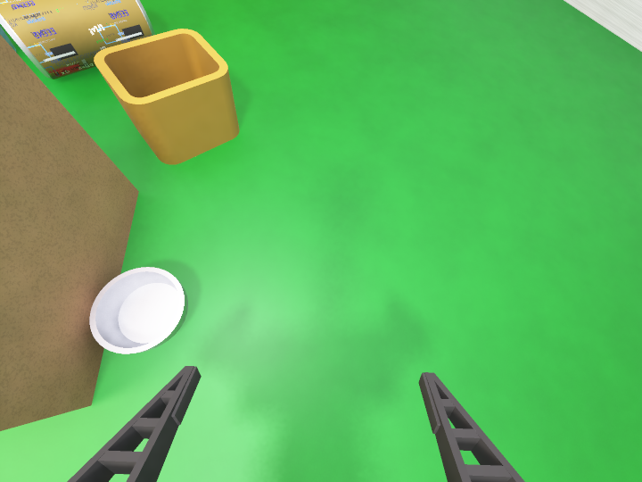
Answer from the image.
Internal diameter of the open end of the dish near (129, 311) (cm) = 5.4
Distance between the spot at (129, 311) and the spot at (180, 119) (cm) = 16.9
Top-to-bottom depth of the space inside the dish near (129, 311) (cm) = 2.0
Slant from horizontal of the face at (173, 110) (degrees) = 90
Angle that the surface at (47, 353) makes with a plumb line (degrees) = 0
